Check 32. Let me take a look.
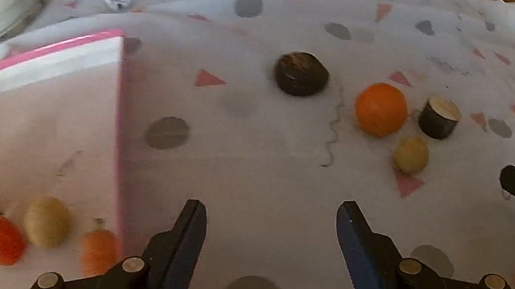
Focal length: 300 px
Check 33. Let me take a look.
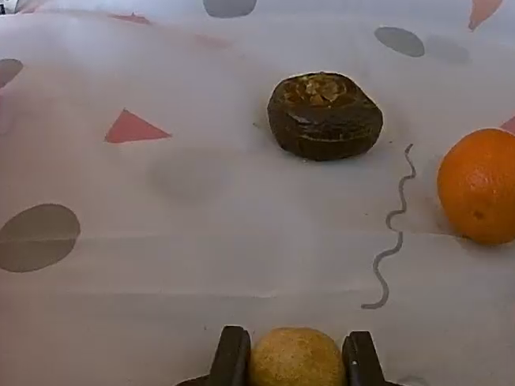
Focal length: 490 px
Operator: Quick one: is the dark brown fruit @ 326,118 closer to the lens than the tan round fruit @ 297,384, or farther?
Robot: farther
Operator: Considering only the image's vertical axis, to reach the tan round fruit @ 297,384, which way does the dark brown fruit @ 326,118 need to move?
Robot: down
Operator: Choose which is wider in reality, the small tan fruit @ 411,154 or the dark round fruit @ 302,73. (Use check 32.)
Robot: the dark round fruit
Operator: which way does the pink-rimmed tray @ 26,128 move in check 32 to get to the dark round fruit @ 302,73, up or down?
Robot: up
